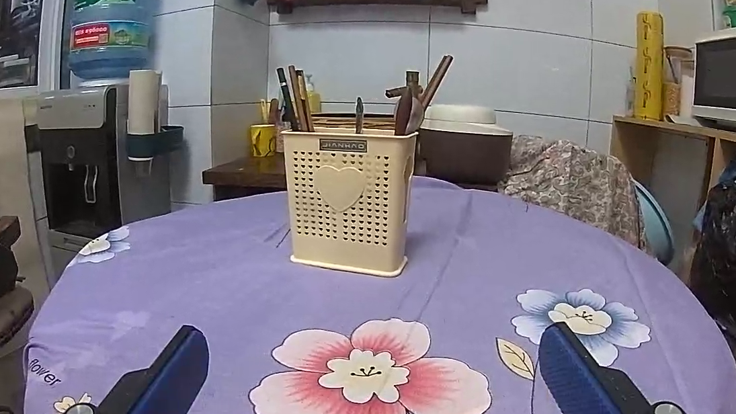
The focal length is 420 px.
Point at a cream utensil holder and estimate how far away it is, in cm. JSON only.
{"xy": [348, 183], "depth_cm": 43.3}
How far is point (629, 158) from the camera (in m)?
1.293
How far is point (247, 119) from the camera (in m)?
1.325
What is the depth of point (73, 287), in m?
0.365
